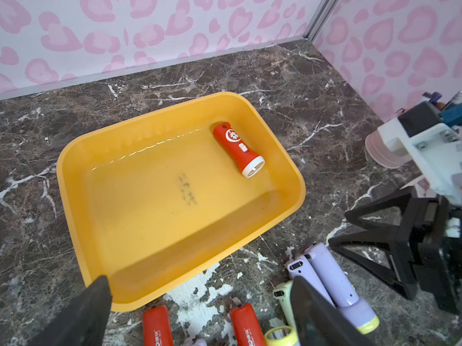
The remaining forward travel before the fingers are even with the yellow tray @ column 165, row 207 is 24.0 cm.
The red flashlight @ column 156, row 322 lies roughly 23.5 cm from the fingertips.
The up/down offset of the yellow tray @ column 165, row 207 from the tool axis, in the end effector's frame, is 14.4 cm down.
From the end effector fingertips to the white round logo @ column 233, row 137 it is 34.6 cm.
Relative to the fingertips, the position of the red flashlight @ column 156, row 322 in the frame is lower.
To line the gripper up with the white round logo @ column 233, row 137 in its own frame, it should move 6.5 cm right and 5.8 cm down.
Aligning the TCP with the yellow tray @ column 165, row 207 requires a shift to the left.
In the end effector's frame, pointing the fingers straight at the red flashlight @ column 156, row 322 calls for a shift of 5.6 cm left and 20.7 cm down.
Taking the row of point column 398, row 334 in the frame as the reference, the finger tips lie above it.
